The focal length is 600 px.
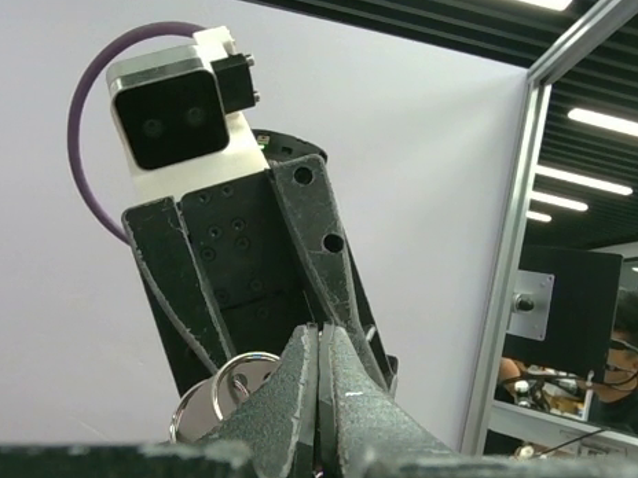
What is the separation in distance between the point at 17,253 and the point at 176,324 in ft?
2.443

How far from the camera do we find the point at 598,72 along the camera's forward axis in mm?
3309

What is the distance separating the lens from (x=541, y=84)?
92.2 centimetres

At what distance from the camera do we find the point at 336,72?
0.911 m

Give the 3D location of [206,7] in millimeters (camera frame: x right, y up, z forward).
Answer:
(-168, 348, 911)

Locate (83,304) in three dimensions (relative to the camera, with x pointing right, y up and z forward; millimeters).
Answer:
(-337, -94, 849)

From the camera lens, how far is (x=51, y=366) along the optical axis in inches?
32.90

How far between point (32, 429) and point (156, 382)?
18.2 centimetres

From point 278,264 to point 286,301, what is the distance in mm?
16

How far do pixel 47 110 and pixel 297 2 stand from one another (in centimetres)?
247.9

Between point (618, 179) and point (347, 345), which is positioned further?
point (618, 179)

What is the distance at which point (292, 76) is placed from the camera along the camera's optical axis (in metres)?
0.906

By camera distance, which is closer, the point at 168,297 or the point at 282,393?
the point at 282,393

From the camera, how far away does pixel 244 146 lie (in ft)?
0.891

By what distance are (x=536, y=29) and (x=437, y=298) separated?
248.2 cm

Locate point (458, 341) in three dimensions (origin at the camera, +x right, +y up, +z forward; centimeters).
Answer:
(20.8, -15.3, 87.5)

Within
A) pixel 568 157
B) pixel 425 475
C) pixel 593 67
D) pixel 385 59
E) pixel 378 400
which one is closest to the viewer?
pixel 425 475

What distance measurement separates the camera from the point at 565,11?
2737 mm

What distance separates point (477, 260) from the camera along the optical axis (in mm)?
891

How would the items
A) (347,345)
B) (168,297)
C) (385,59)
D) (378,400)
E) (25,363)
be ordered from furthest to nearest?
(385,59)
(25,363)
(168,297)
(347,345)
(378,400)

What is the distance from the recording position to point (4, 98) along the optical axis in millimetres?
877

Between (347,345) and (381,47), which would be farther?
(381,47)

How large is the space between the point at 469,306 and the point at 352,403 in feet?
2.698
